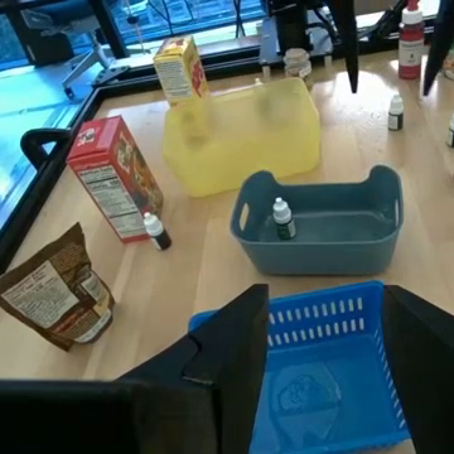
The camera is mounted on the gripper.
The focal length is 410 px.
(1) In the picture, is the small bottle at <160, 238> further left or further right than the blue tray at <328, 405>?
Solution: Left.
(2) Locate the small bottle first; is the brown packet on its left or right side in the image?
Solution: Left.
(3) To get to the blue tray at <328, 405>, what vertical direction in the photo does the brown packet need to move in?
Solution: Down.
(4) Should the small bottle go down or up in the frame in order to reach the blue tray at <328, 405>?
Solution: Down.
(5) Please state whether the brown packet is down or up from the red carton at <104, 159> in the image frame.
Solution: Down.
(6) Where is the blue tray at <328, 405> relative to the red carton at <104, 159> in the image, left or right?
Solution: Right.
